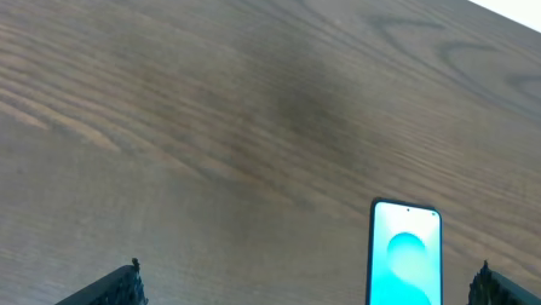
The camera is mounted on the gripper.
> How far off is point (84, 143) from whoever took this picture?
13.8 inches, roughly.
> How far does point (248, 93) lie from the point of view of this shot?
Close to 15.7 inches.
> Estimate how far from the lens point (200, 219) is.
Depth: 13.7 inches.
> What is the distance between the camera and point (193, 223)?
13.6 inches or so.
> What distance separates point (253, 40) from the camera?
About 16.5 inches.
